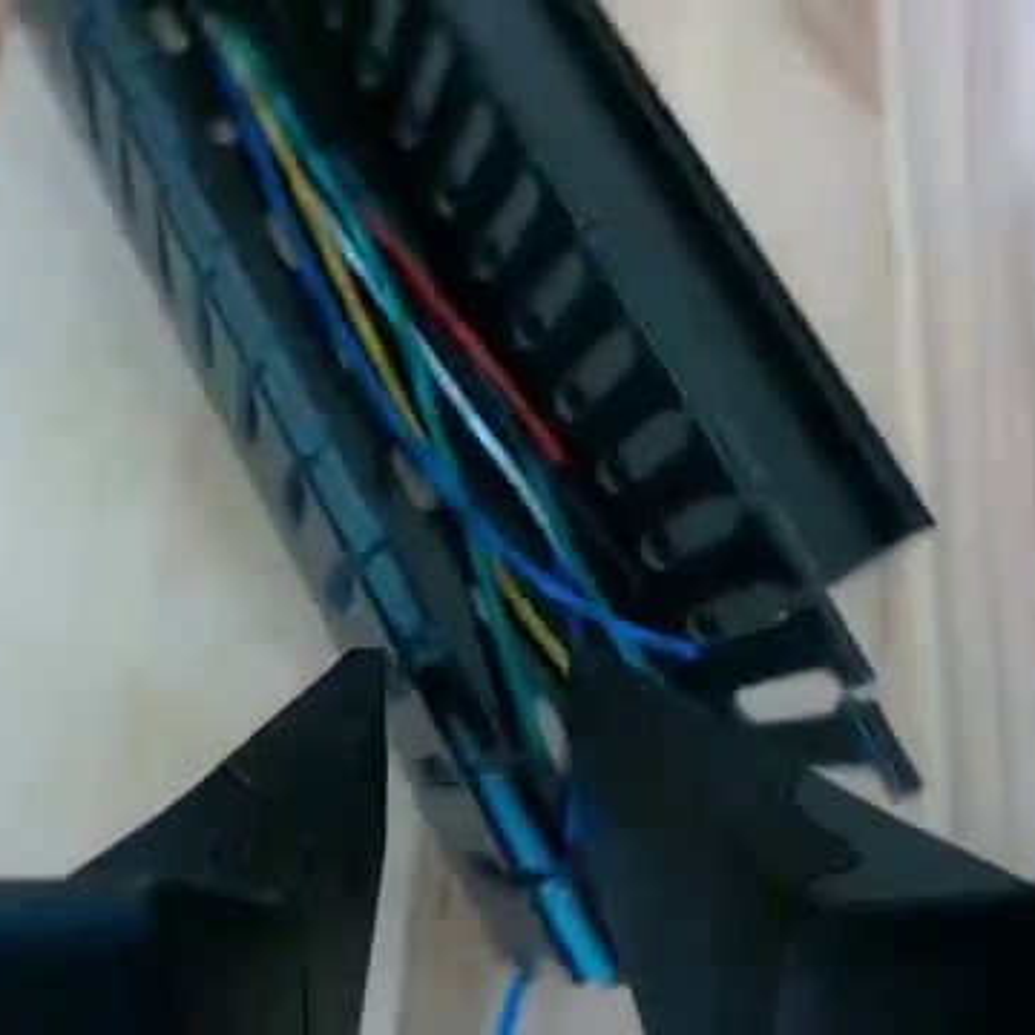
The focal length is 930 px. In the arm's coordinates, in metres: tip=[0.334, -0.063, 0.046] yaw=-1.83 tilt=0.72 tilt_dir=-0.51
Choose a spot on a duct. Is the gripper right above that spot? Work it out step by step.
Duct: at (458, 717)
Going straight down, the gripper lands at: (431, 718)
Offset right in the image ≈ 0.004 m
Offset up in the image ≈ 0.001 m
Image right, in the arm's axes = (cos(yaw), sin(yaw)) = (cos(-1.83), sin(-1.83)) = (-0.256, -0.967)
Image up, in the arm's axes = (-sin(yaw), cos(yaw)) = (0.967, -0.256)
Move = offset right × image right + offset up × image up = 0.004 × (-0.256, -0.967) + 0.001 × (0.967, -0.256) = (0.000, -0.004) m
Goal = tip + move = (0.334, -0.063) + (0.000, -0.004) = (0.334, -0.067) m
Length of the move = √(0.000² + (-0.004)²) = 0.004 m
Lined up (within 0.02 m)? 0.004 < 0.02, so yes
